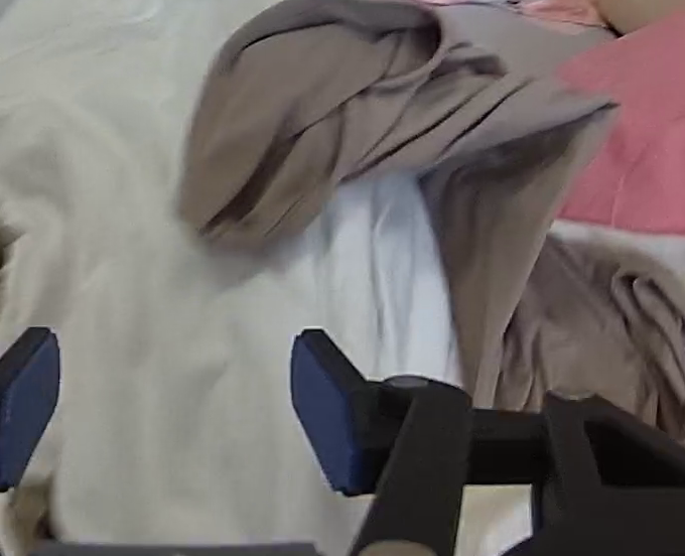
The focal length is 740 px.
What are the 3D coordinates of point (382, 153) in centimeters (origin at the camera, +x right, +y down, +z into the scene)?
(1.5, -4.4, 27.3)

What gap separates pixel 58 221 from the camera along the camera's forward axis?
0.282 m

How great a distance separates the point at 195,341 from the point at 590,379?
0.197m

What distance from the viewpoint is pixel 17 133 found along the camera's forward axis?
298mm

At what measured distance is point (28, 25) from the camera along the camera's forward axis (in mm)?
381

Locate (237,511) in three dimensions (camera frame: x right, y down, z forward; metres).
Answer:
(-0.028, 0.069, 0.214)

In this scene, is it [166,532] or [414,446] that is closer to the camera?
[414,446]

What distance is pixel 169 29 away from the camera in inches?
13.48

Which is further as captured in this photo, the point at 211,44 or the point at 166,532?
the point at 211,44

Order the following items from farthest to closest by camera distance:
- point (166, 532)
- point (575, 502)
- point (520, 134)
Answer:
point (520, 134), point (166, 532), point (575, 502)

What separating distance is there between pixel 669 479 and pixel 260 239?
0.593 ft

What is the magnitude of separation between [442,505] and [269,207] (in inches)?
7.15

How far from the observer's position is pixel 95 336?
9.81 inches

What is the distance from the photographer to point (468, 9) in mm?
759

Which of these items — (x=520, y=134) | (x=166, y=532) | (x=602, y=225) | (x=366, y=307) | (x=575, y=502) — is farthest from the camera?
(x=602, y=225)

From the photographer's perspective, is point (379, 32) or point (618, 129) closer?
point (379, 32)

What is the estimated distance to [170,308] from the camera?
24.3 cm

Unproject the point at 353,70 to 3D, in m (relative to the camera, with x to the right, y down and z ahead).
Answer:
(0.005, -0.080, 0.287)

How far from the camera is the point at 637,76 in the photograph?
0.466 metres

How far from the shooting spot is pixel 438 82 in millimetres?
301

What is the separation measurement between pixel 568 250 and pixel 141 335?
0.252 metres

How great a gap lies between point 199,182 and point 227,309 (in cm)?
4.2
